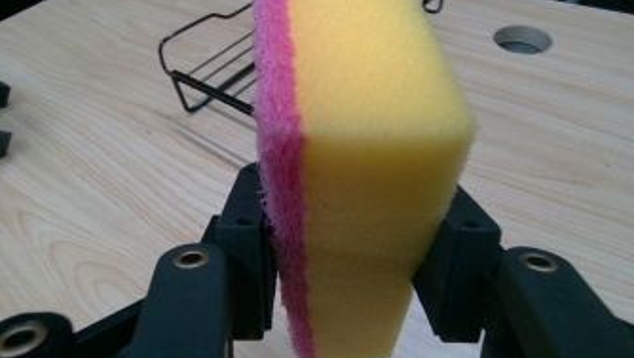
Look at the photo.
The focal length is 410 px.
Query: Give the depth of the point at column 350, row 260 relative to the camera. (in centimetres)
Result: 7.8
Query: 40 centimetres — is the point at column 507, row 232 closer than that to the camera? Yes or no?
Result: Yes.
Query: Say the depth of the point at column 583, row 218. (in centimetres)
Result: 25.0
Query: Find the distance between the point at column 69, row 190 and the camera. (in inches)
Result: 11.8
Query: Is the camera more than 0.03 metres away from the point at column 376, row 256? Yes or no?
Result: Yes.
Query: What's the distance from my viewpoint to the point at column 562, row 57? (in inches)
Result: 14.0
